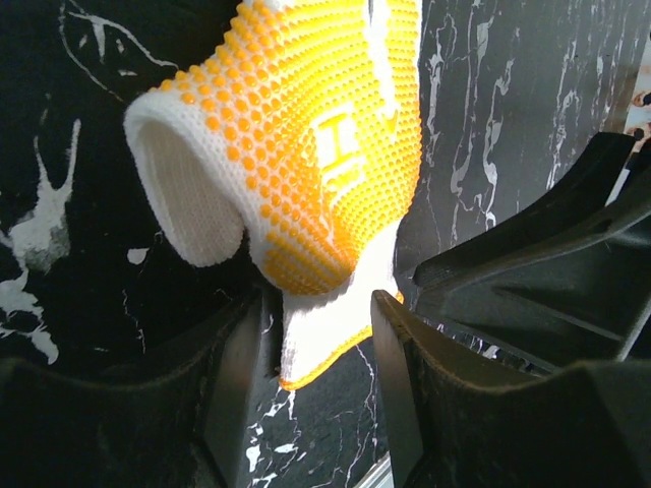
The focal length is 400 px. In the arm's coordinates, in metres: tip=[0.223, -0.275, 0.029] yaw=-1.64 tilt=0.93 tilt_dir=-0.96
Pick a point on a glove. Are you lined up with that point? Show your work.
Glove: pixel (286, 139)
Spot straight below the gripper: (315, 297)
Error right in the picture ≈ -0.021 m
Error up in the picture ≈ 0.059 m
Picture right, in the arm's axes = (cos(yaw), sin(yaw)) = (cos(-1.64), sin(-1.64)) = (-0.069, -0.998)
Picture up, in the arm's axes = (-sin(yaw), cos(yaw)) = (0.998, -0.069)
Move = error right * picture right + error up * picture up = -0.021 * (-0.069, -0.998) + 0.059 * (0.998, -0.069) = (0.060, 0.017) m
Goal = tip + move = (0.223, -0.275) + (0.060, 0.017) = (0.283, -0.258) m
Distance to move = sqrt(0.060^2 + 0.017^2) = 0.062 m
Lined up (within 0.02 m)? 0.062 >= 0.02, so no
